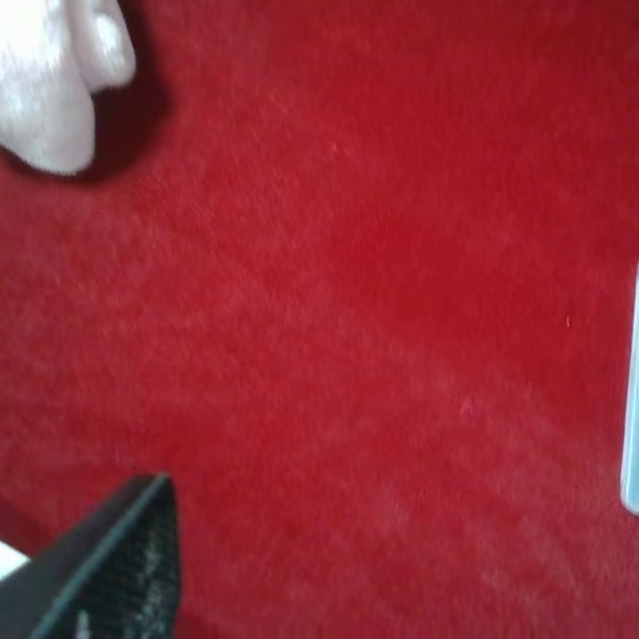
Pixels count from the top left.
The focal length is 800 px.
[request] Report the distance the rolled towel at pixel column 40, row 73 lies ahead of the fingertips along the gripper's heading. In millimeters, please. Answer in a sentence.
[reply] Along where the gripper points, the separation between its tips and the rolled towel at pixel column 40, row 73 is 274 millimeters.
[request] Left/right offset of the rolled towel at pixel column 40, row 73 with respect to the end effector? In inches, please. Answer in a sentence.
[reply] The side-to-side move that centers the gripper on the rolled towel at pixel column 40, row 73 is 6.2 inches left.
